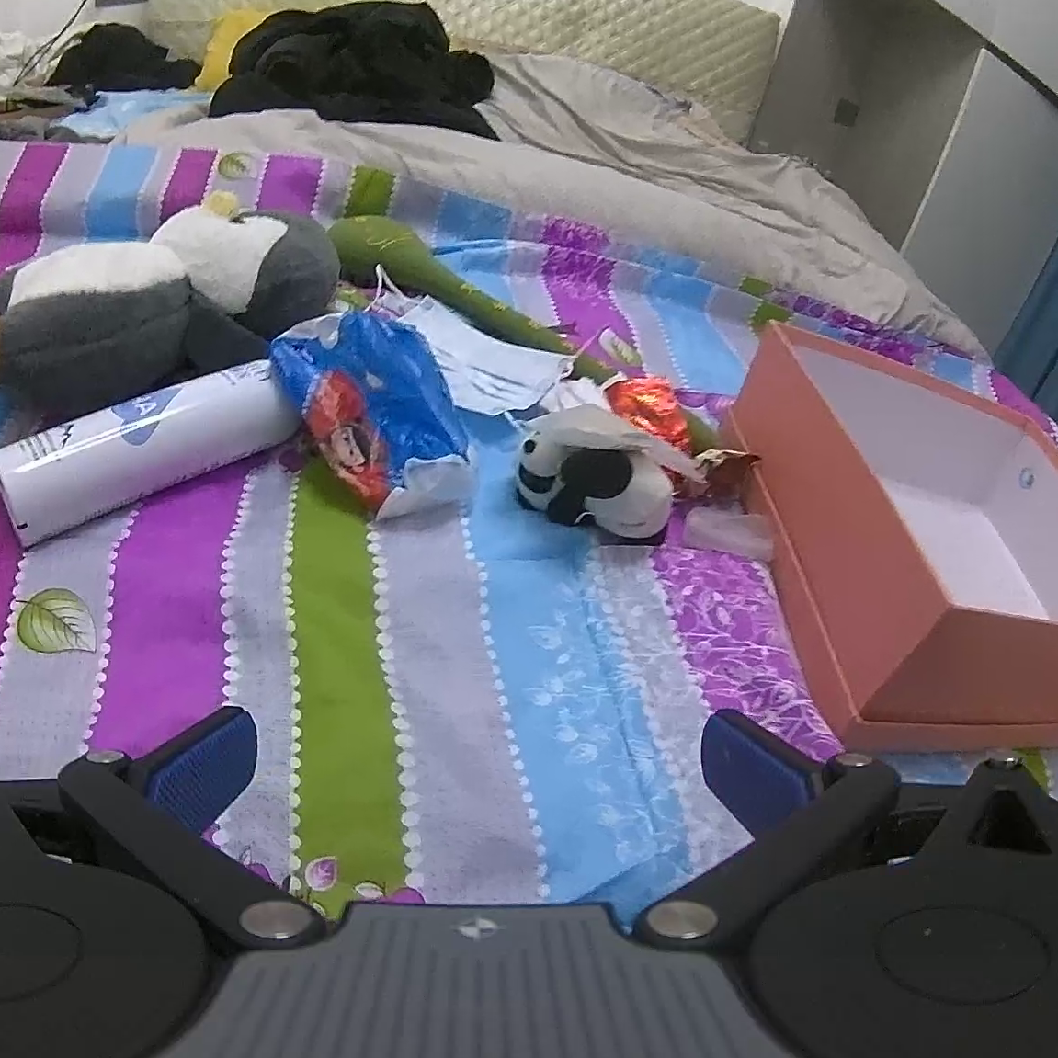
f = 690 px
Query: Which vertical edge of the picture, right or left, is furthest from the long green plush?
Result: Right
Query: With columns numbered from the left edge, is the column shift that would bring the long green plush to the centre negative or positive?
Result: Positive
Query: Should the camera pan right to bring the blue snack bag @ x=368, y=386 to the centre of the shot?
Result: No
